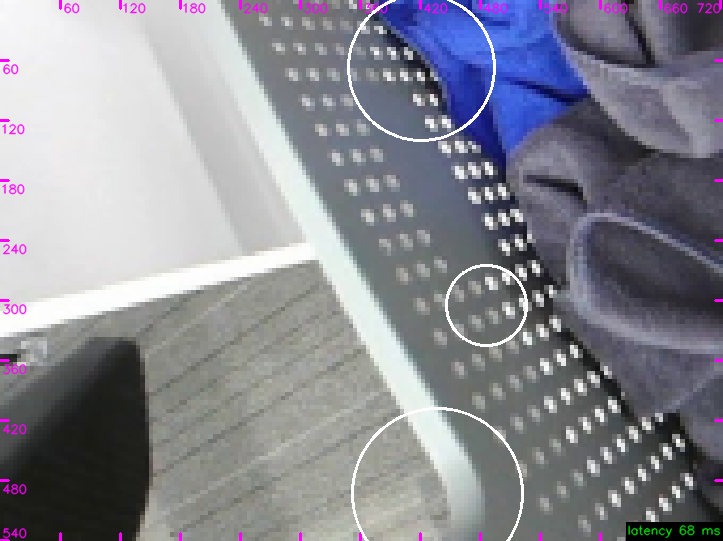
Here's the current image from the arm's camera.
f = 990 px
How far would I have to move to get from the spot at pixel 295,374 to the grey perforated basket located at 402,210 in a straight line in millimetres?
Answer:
1233 mm
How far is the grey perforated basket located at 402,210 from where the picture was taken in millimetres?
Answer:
307 mm
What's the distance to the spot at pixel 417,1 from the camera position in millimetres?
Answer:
354 mm
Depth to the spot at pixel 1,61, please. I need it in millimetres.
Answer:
331 mm
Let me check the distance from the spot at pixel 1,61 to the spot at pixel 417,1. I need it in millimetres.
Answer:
142 mm
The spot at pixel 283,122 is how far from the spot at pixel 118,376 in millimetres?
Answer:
186 mm
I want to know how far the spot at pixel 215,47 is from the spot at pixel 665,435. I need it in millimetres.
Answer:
186 mm
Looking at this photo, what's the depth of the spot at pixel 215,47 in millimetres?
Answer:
299 mm
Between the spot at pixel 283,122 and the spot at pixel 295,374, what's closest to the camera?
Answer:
the spot at pixel 283,122
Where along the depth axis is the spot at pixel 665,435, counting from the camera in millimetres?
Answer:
322 mm
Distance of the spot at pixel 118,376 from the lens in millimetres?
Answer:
113 mm
